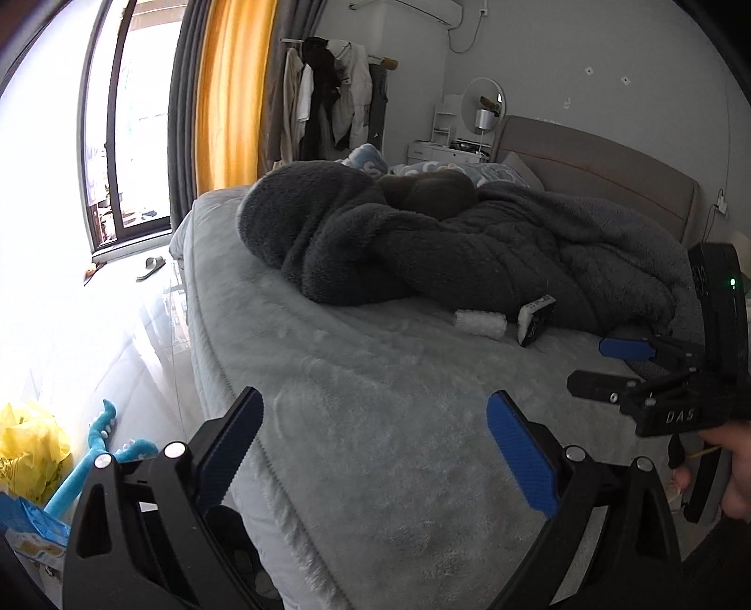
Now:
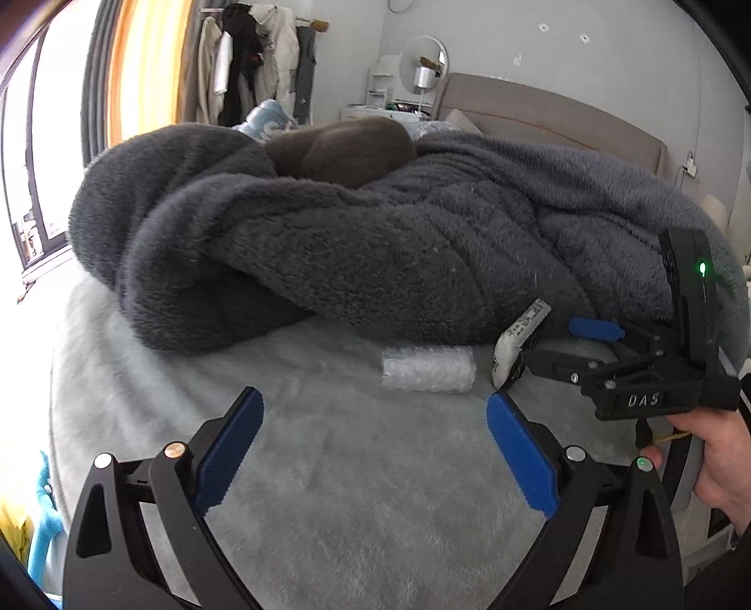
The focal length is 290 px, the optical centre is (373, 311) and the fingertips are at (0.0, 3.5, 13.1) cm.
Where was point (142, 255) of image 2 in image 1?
[332, 237]
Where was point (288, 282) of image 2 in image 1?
[412, 265]
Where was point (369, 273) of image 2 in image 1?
[453, 266]
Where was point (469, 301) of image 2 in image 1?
[505, 290]
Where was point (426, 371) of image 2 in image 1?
[479, 320]
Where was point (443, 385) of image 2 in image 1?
[487, 330]
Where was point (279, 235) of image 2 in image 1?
[411, 240]
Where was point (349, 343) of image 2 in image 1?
[434, 311]
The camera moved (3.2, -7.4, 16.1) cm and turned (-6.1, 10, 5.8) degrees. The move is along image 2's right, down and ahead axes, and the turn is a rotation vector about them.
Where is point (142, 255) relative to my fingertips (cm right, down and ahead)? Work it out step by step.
In image 1: (332, 237)
Lens distortion: too large to triangulate
Depth by eye ~ 13.2 cm
Right of the camera ~ -14.0 cm
Down from the camera ~ -3.4 cm
From the fingertips = (right, down, depth) - fingertips = (-14.0, -3.4, 13.2) - (0.0, 3.5, 13.1) = (-14.0, -6.9, 0.1) cm
Is that point where the fingertips would close? no
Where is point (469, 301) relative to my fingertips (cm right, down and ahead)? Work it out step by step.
In image 1: (505, 290)
Lens distortion: too large to triangulate
Depth by eye ~ 21.8 cm
Right of the camera ~ 7.5 cm
Down from the camera ~ -0.7 cm
From the fingertips = (right, down, depth) - fingertips = (7.5, -0.7, 21.8) - (0.0, 3.5, 13.1) = (7.5, -4.2, 8.7) cm
Is that point where the fingertips would close? no
